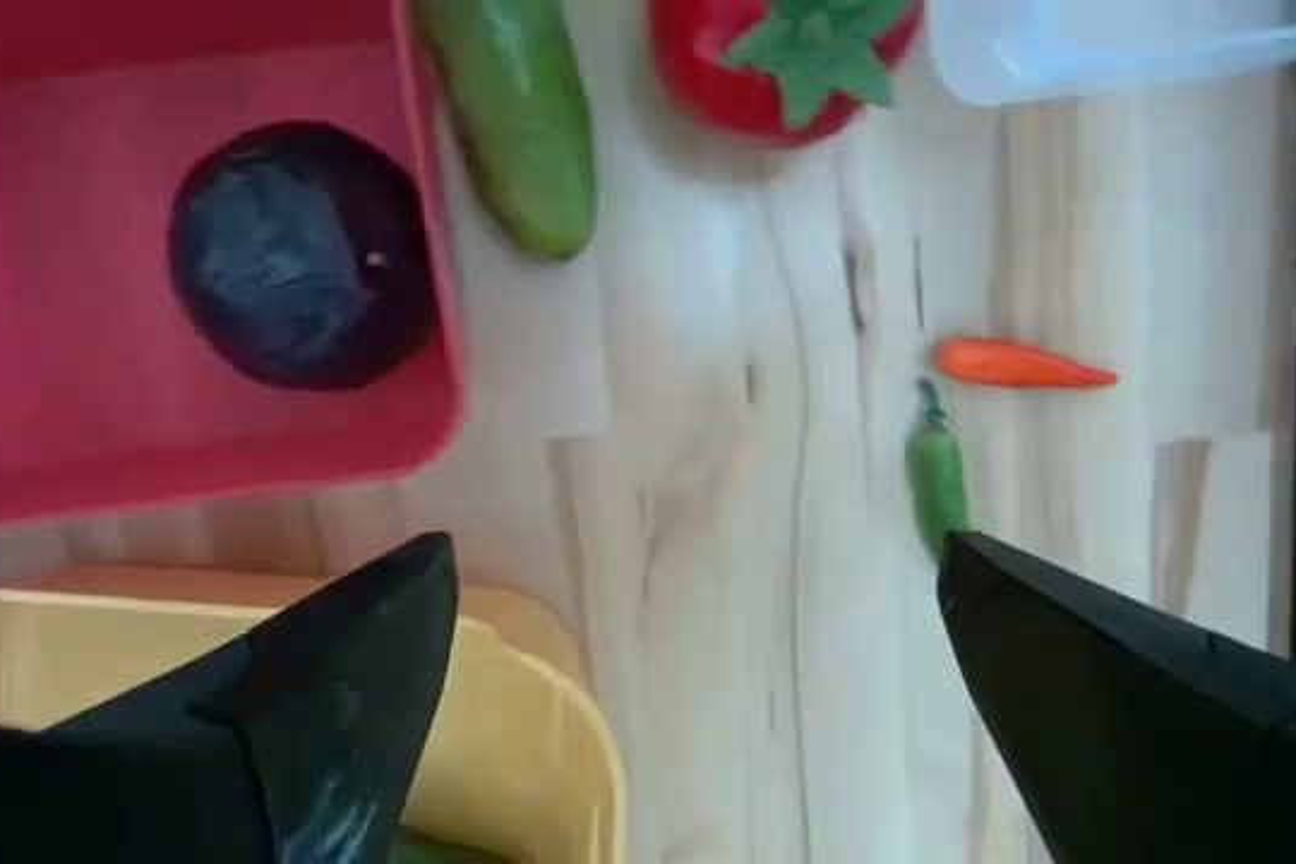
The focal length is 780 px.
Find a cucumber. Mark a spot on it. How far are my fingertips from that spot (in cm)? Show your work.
Where the fingertips would meet: at (702, 569), depth: about 10.9 cm
Cucumber: at (502, 49), depth: about 19.1 cm
Forward = object depth - fingertip depth = 19.1 - 10.9 = 8.2 cm
Right of the fingertips: about -4.1 cm
Down from the fingertips: about -11.4 cm
Total distance = sqrt(forward^2 + right^2 + down^2) = sqrt(8.2^2 + (-4.1)^2 + (-11.4)^2) = 14.6 cm
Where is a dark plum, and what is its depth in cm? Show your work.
Position in the image: (298, 253)
Edges: (289, 123), (310, 388)
Apparent size = sqrt((310 - 289)^2 + (388 - 123)^2) = 266 px
Actual size: about 6.5 cm
Distance from the camera = focal length * actual size / apparent size = 780 * 6.5 / 266 = 19.1 cm
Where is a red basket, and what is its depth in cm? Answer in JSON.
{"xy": [49, 399], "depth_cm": 23.5}
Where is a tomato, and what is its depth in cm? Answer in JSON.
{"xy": [726, 94], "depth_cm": 18.6}
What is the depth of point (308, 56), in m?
0.224
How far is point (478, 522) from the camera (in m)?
0.248
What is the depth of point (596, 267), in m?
0.239
